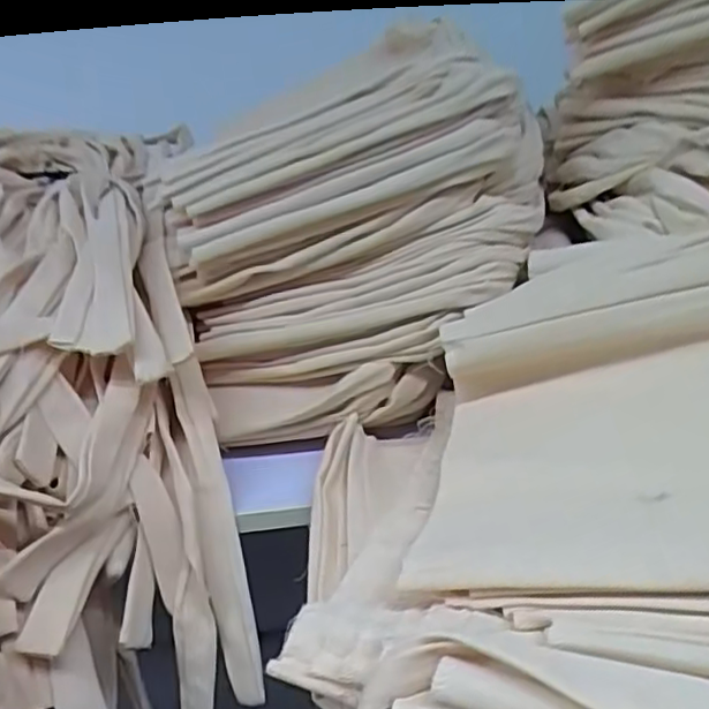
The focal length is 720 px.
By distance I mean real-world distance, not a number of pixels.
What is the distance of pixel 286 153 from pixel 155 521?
307 mm

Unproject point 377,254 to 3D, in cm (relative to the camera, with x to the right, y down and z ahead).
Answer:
(2.0, -8.5, 61.4)

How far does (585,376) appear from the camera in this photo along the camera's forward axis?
0.552m

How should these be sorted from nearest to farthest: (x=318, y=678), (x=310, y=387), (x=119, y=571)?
(x=318, y=678), (x=119, y=571), (x=310, y=387)

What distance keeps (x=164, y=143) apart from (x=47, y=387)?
400 mm

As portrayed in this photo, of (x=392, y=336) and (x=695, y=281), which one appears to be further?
(x=392, y=336)

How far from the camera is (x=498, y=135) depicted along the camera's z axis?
1.880 feet

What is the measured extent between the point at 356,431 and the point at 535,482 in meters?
0.165

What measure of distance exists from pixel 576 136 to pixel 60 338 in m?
0.501

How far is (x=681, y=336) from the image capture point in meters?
0.530

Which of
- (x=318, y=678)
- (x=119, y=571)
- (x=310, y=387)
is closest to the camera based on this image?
(x=318, y=678)

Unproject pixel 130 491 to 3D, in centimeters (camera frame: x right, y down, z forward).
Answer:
(-16.1, 9.9, 52.1)

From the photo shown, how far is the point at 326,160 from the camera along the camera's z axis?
1.959ft

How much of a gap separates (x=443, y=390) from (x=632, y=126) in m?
0.290

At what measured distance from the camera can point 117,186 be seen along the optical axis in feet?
2.313

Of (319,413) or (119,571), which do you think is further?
(319,413)

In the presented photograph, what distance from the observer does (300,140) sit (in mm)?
641

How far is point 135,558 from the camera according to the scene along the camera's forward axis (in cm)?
50.9

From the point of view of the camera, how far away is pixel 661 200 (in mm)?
593

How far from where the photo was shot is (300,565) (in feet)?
1.834

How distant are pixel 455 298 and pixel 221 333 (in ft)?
0.702

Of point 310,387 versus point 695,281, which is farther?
point 310,387

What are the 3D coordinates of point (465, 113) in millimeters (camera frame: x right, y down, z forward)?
(87, -188, 566)
